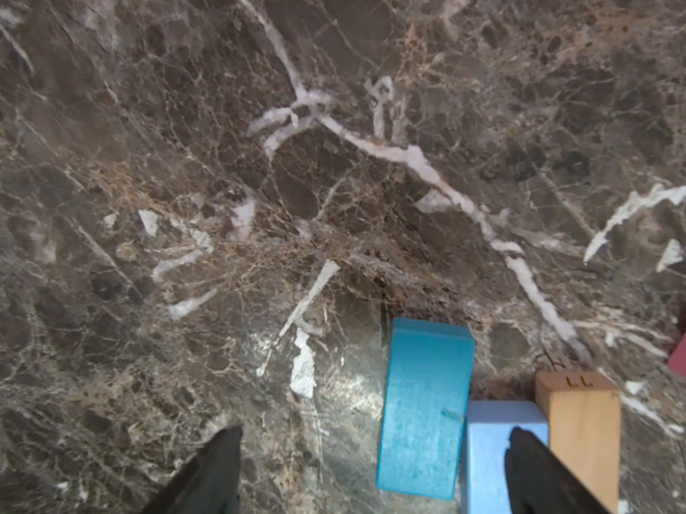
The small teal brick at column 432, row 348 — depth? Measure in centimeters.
around 12.9 centimeters
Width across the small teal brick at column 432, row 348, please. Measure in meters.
around 0.029 meters
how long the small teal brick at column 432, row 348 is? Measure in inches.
around 2.4 inches
